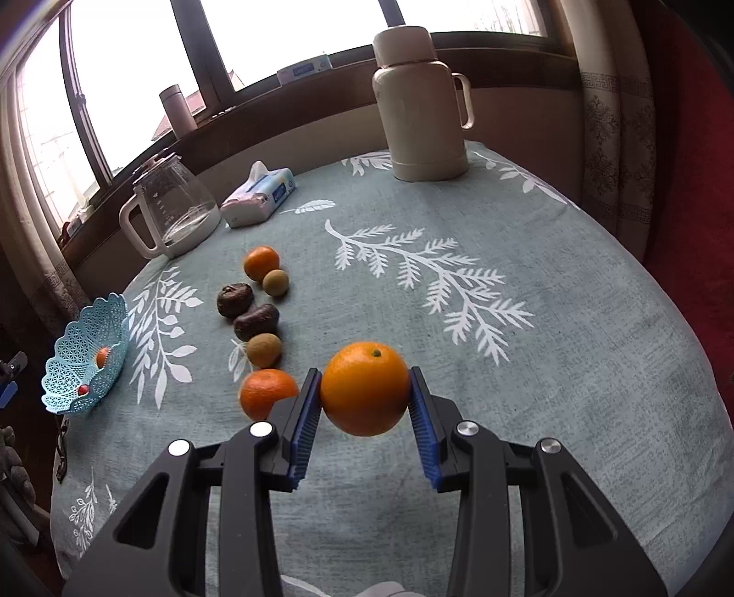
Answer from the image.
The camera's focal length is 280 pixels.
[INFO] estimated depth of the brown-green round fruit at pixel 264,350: 204 millimetres.
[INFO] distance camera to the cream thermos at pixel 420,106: 312 millimetres.
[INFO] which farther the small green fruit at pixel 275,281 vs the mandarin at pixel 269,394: The small green fruit.
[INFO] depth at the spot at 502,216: 272 millimetres.
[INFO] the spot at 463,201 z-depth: 311 millimetres.
